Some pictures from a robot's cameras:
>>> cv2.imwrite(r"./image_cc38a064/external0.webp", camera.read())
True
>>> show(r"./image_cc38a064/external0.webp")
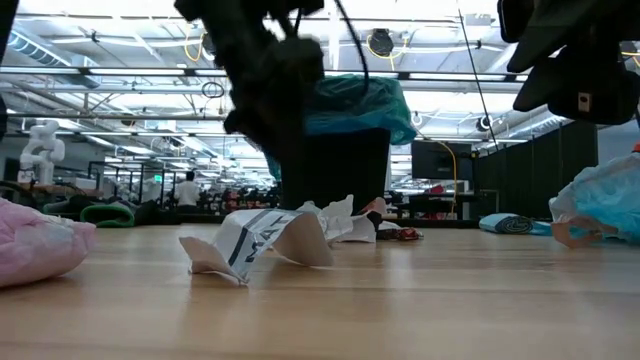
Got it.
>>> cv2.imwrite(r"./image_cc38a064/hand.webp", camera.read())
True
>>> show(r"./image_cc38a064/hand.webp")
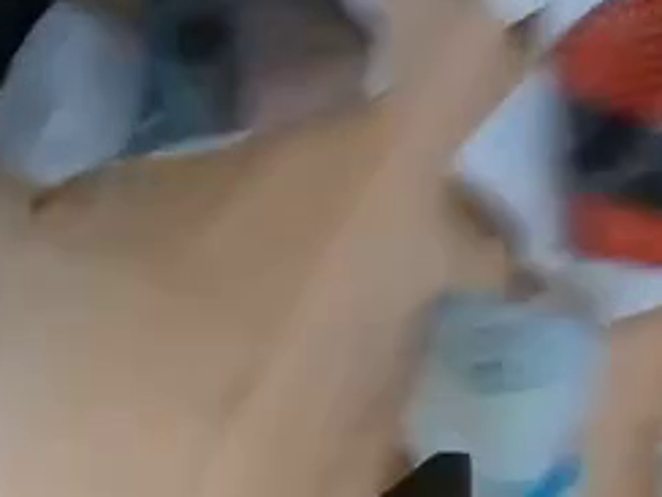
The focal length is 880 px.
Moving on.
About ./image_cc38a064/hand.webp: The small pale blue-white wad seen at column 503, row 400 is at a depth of 159 millimetres.
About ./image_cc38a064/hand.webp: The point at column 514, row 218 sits 190 millimetres from the camera.
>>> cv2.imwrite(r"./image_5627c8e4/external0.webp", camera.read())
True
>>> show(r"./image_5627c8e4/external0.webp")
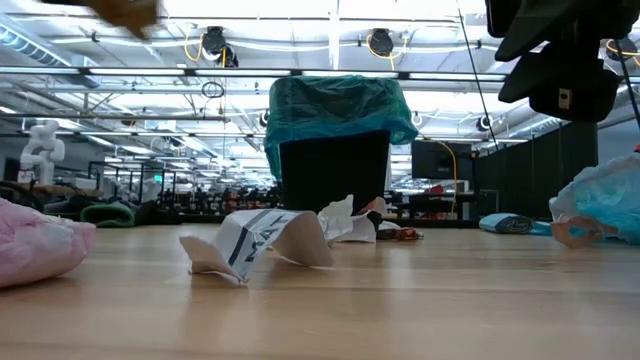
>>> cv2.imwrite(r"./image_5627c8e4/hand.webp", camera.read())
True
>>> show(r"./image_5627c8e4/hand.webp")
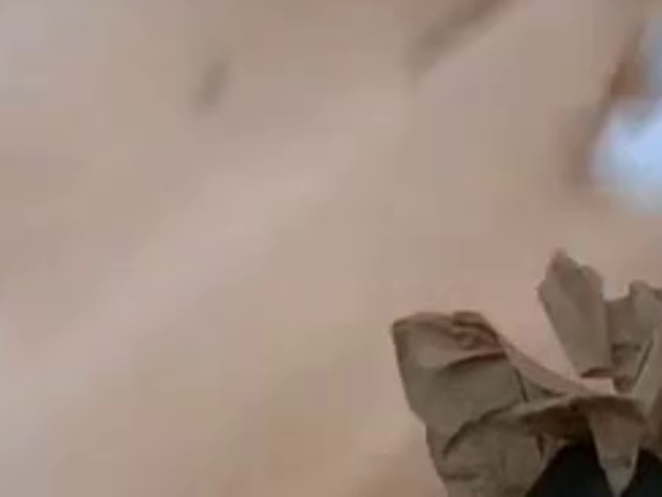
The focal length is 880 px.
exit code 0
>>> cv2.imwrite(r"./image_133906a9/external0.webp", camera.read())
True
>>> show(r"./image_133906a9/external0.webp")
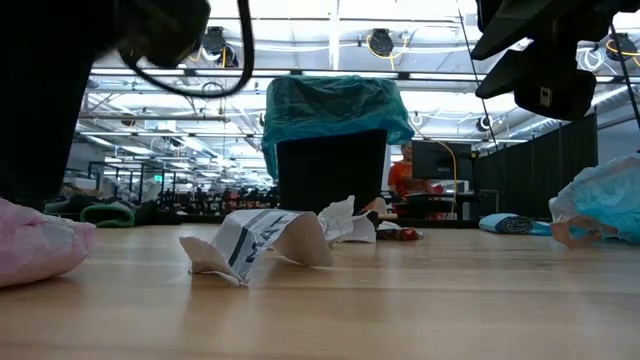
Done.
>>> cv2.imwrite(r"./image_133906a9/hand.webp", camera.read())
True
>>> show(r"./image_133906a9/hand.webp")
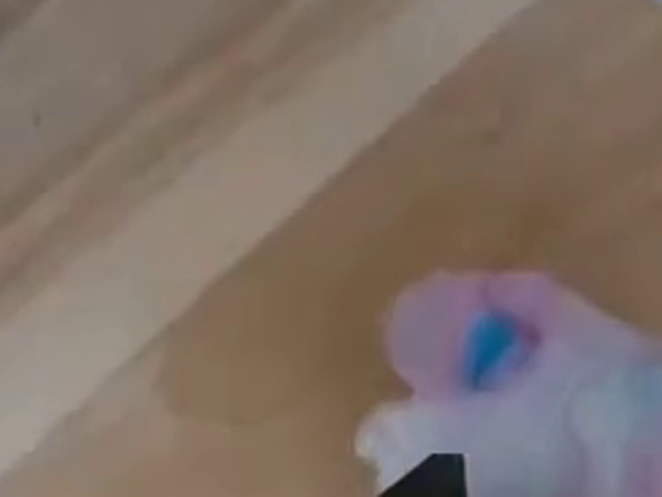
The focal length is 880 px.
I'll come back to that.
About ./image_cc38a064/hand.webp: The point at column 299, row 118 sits 196 millimetres from the camera.
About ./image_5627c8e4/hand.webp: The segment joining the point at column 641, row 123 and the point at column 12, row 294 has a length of 219 millimetres.
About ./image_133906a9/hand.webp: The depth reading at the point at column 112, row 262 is 146 millimetres.
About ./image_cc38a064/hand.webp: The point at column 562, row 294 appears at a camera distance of 195 millimetres.
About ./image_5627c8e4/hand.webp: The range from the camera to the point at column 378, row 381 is 303 millimetres.
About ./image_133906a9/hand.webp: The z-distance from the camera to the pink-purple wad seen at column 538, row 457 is 115 millimetres.
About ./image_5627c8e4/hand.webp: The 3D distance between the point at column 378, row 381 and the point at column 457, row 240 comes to 57 millimetres.
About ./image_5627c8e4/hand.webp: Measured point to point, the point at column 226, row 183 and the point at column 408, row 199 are 61 millimetres apart.
